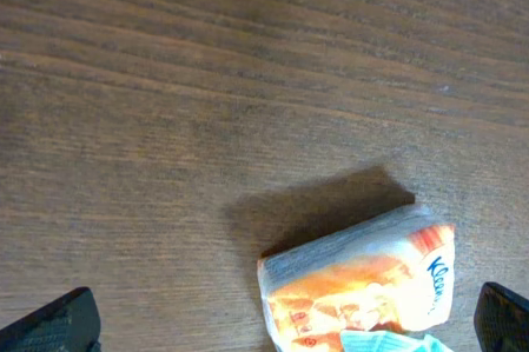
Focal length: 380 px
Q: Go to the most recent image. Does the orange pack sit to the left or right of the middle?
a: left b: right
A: b
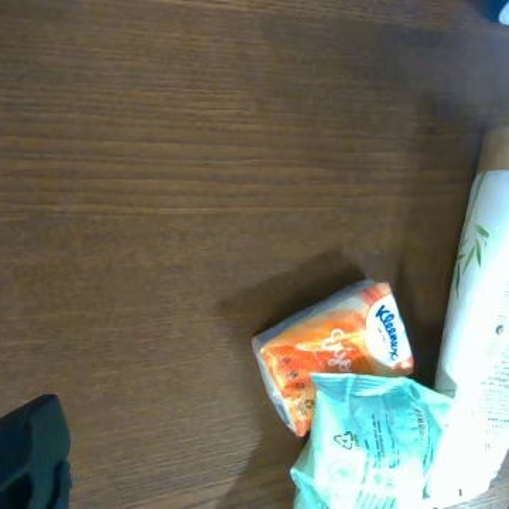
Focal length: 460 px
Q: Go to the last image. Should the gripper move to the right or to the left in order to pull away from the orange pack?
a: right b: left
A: b
